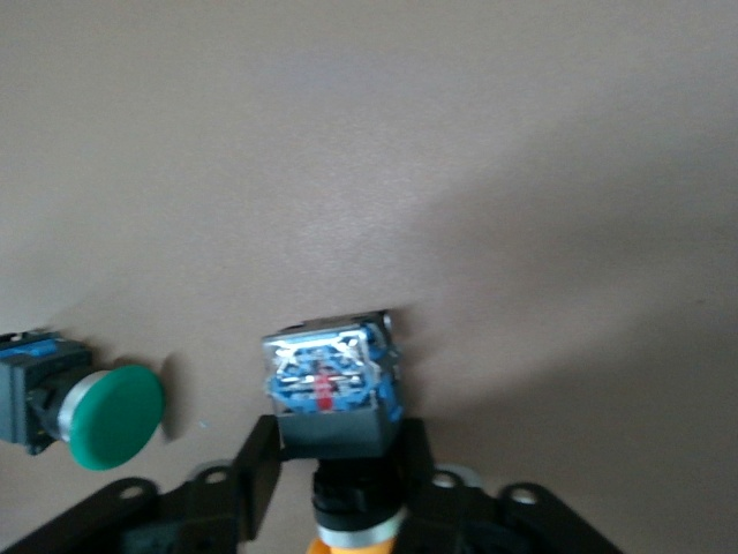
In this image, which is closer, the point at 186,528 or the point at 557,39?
the point at 186,528

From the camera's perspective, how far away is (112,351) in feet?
0.63

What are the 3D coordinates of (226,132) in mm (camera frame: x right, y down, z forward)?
(-53, -54, 162)

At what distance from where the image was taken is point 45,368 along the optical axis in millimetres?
170

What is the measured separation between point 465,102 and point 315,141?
0.05 meters

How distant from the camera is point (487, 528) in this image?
0.343ft

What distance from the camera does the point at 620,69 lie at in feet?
0.41

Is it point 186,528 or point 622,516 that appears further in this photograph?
point 622,516

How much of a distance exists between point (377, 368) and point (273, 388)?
0.03 metres

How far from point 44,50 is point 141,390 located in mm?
144

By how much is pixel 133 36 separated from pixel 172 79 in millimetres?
24

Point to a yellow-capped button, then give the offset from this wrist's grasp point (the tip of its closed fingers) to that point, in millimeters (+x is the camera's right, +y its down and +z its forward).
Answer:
(328,374), offset (-2, -31, -32)

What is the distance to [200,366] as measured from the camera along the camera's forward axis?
0.588ft

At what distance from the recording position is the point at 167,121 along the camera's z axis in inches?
6.64

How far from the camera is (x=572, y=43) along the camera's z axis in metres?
0.13

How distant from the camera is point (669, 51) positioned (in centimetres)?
12.1

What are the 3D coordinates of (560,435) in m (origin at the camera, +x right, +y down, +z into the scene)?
(0.061, 0.051, 0.143)

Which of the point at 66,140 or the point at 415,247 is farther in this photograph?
the point at 66,140
